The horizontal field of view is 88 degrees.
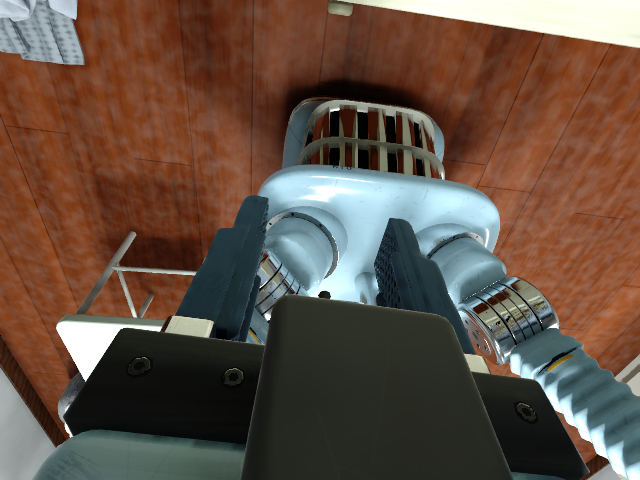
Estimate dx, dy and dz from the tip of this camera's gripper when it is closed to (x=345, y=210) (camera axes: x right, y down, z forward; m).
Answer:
(0.047, -0.053, 0.481)

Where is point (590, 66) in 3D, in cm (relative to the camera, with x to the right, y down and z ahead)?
(75.4, -48.3, 92.9)

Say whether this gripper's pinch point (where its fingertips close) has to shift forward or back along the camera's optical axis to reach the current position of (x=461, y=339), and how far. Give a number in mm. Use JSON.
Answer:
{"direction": "back", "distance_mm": 61}

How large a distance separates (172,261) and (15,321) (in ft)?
2.969

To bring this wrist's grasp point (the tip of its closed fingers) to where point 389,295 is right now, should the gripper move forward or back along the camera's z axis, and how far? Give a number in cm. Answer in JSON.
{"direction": "back", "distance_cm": 2.4}

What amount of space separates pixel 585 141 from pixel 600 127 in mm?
51

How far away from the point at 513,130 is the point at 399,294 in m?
1.137

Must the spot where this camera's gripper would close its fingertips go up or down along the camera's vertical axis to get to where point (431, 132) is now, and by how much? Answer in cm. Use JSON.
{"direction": "up", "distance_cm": 27.6}

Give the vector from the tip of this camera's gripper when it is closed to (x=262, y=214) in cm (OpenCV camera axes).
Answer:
(-2.6, -0.7, -2.3)

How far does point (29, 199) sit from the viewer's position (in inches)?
46.82

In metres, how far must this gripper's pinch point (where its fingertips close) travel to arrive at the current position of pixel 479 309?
0.465

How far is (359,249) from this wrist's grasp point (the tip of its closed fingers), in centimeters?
53.9

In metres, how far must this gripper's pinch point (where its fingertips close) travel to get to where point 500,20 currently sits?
0.226

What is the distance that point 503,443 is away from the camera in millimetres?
64

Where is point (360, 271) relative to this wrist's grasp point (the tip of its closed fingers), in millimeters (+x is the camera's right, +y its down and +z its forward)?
(86, 72, 567)

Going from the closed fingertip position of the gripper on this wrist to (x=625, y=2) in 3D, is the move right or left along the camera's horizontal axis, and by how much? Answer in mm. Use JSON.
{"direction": "right", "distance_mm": 218}

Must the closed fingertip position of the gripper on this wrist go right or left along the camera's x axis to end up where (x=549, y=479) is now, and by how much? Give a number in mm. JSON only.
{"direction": "right", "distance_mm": 40}

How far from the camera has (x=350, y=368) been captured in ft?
0.151

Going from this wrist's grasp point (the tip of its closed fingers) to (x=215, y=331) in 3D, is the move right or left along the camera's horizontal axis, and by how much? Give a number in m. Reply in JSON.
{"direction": "left", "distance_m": 0.029}

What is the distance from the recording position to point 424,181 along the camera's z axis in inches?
24.77
